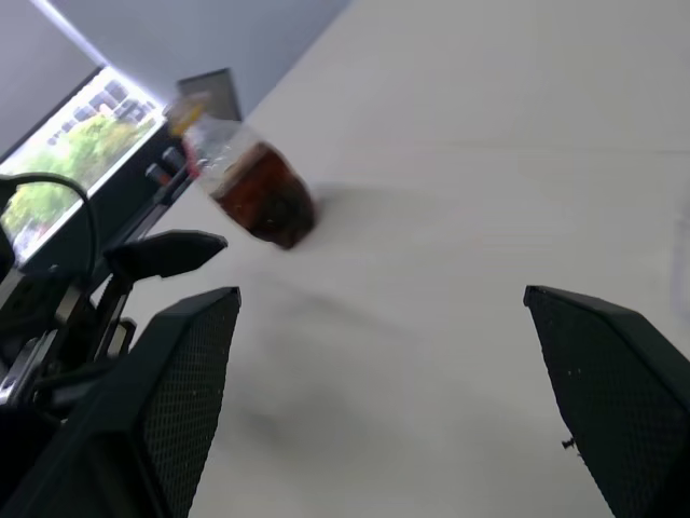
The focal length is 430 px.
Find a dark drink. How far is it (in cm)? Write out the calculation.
Position in the image: (264, 201)
Endpoints: (174, 104), (304, 234)
Span in pixels = sqrt((304 - 174)^2 + (234 - 104)^2) = 184 px
Real span: about 15.1 cm
Depth = focal length * real span / span in pixels = 430 * 15.1 / 184 = 35.3 cm
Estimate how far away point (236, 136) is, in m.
0.340
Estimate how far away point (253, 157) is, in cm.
34.5
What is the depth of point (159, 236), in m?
0.250
